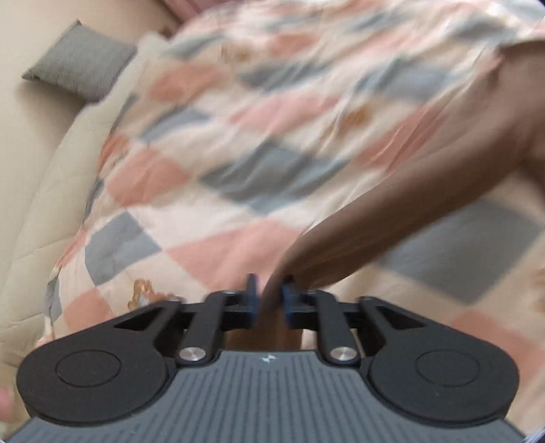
Input: Given the spot at column 301, row 64 and the spot at column 151, row 246, return the one closer to the camera.
(A) the spot at column 301, row 64
(B) the spot at column 151, row 246
Output: (B) the spot at column 151, row 246
Input: How far from the camera would you say the spot at column 192, row 135 is?
(A) 96 cm
(B) 43 cm
Output: (B) 43 cm
Input: How much extra distance from the camera does the spot at column 143, row 203 have compared with the spot at column 491, row 217?
(A) 5 cm
(B) 10 cm
(C) 21 cm
Output: (C) 21 cm
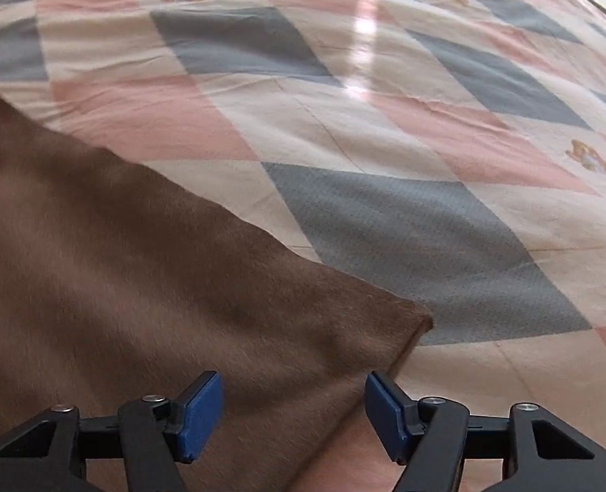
Input: Given the spot at column 362, row 173 and the spot at column 154, row 43, return the one closer to the camera.
(A) the spot at column 154, row 43
(B) the spot at column 362, row 173
Output: (B) the spot at column 362, row 173
Input: How far from the camera would you say the spot at column 294, row 391 is?
(A) 6 cm
(B) 14 cm
(C) 9 cm
(D) 20 cm
Output: (D) 20 cm
Input: How much extra distance from the camera does the spot at column 434, row 125 have compared with the spot at column 39, row 161?
(A) 7 cm
(B) 11 cm
Output: (A) 7 cm
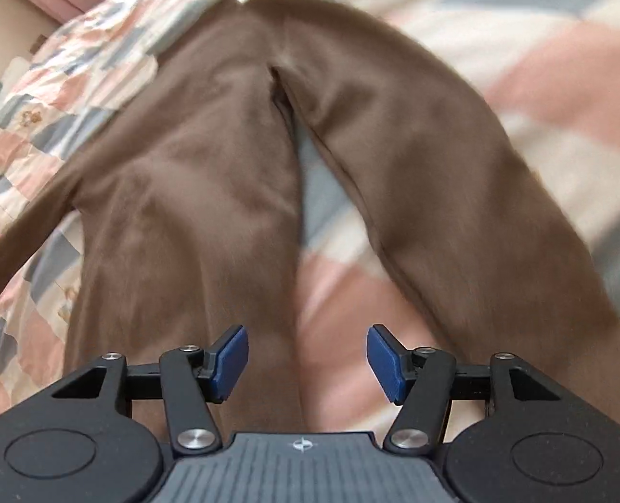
Input: Given the spot at column 438, row 322 and the spot at column 196, row 365, return the one closer to the camera.
(A) the spot at column 438, row 322
(B) the spot at column 196, row 365
Output: (B) the spot at column 196, row 365
Input: How far from the camera would you say the spot at column 374, row 359 is?
(A) 6 cm
(B) 1 cm
(C) 12 cm
(D) 3 cm
Output: (C) 12 cm
Input: How much extra distance from the camera does the spot at column 101, row 295 have compared with the spot at column 210, row 199?
(A) 5 cm
(B) 11 cm
(C) 24 cm
(D) 3 cm
Output: (A) 5 cm
